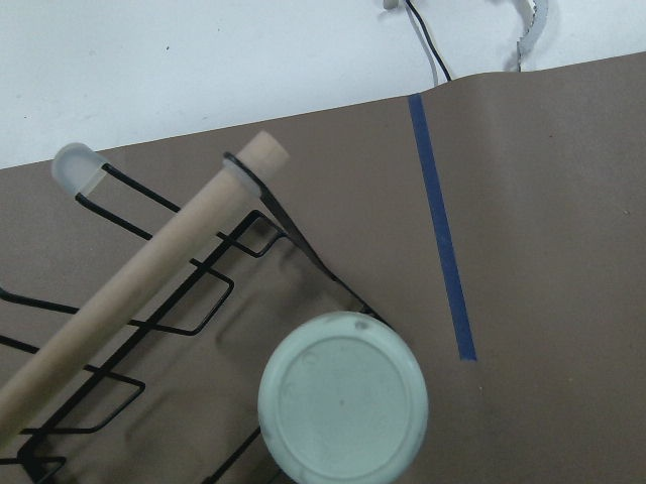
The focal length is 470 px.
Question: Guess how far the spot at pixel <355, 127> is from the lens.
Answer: I'd say 35.3 centimeters.

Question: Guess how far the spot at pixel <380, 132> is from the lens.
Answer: I'd say 34.9 centimeters.

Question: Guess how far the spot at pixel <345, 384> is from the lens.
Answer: I'd say 15.7 centimeters.

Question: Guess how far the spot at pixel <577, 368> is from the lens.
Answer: I'd say 29.1 centimeters.

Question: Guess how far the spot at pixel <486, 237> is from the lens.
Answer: I'd say 31.9 centimeters.

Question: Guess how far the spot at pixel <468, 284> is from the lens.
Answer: I'd say 31.2 centimeters.

